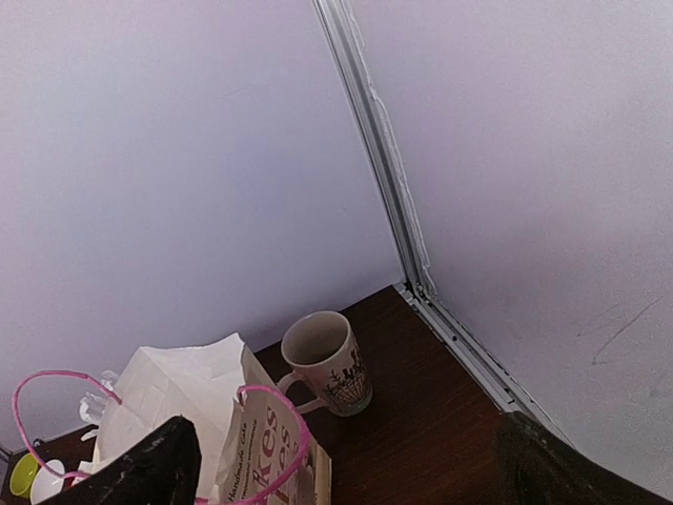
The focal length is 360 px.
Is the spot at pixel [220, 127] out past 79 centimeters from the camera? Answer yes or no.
no

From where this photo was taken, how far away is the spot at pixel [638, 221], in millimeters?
about 179 millimeters

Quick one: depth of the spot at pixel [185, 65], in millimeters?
about 431 millimeters

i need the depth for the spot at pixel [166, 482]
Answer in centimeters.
about 7.4 centimeters

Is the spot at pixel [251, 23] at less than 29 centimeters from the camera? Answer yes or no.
no

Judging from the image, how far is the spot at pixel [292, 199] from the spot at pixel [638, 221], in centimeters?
about 47.9 centimeters

